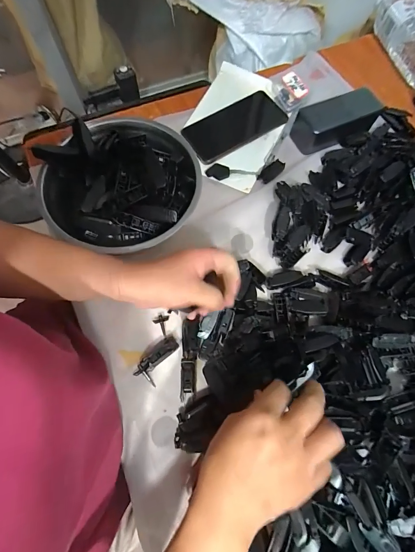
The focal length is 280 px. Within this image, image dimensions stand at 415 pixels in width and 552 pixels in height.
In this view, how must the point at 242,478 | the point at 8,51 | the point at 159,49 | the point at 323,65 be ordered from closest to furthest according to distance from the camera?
the point at 242,478
the point at 323,65
the point at 8,51
the point at 159,49

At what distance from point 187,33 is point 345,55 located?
34.76 inches

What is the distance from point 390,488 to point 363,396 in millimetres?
85

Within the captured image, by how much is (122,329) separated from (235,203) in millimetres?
236

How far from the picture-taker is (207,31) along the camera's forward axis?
1030 millimetres

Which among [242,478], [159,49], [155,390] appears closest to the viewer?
[242,478]

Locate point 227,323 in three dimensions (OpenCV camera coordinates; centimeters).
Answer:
(2.4, 5.7, 33.4)

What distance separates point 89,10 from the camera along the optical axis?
99.5 centimetres

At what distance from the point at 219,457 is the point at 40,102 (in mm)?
1503

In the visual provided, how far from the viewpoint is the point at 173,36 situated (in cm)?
118.8

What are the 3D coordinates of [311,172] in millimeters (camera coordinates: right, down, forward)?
(163, -163, 435)

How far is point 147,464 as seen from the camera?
30.7 cm

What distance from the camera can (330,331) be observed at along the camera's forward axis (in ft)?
1.12

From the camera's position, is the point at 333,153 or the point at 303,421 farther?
the point at 333,153

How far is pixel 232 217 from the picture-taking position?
1.333 feet

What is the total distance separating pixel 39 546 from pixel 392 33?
78.8 cm

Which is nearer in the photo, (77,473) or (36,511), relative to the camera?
(36,511)

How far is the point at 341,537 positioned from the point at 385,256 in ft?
1.06

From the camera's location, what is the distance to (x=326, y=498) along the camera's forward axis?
27.3 centimetres

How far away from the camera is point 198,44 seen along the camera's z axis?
1.11 meters

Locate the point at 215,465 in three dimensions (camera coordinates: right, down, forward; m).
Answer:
(0.006, 0.146, 0.214)

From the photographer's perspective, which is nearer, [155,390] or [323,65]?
[155,390]

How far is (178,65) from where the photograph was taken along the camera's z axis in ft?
4.40
